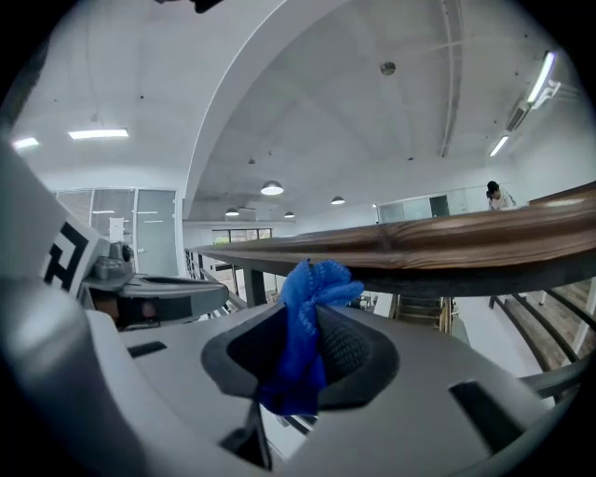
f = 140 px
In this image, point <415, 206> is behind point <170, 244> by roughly 10 ft.
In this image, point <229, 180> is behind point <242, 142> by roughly 6 ft.
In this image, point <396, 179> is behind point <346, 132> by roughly 5 ft.
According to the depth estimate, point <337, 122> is 9 ft from the camera.
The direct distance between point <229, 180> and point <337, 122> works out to 14 ft.
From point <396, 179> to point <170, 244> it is 25 ft.
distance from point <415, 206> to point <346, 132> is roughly 17 ft
